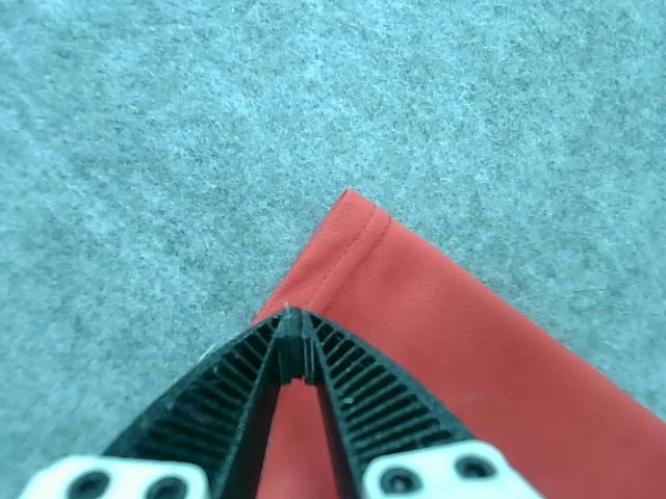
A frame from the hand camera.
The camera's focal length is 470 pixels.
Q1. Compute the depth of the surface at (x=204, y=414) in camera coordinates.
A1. About 9.1cm.

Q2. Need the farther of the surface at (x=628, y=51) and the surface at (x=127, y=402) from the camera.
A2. The surface at (x=628, y=51).

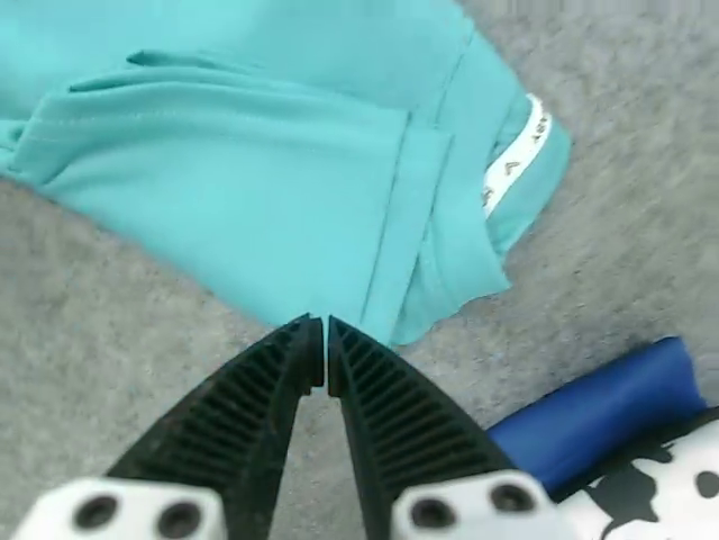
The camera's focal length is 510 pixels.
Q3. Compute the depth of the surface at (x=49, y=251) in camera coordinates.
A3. About 19.0cm.

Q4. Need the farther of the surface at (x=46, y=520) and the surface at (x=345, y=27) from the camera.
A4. The surface at (x=345, y=27).

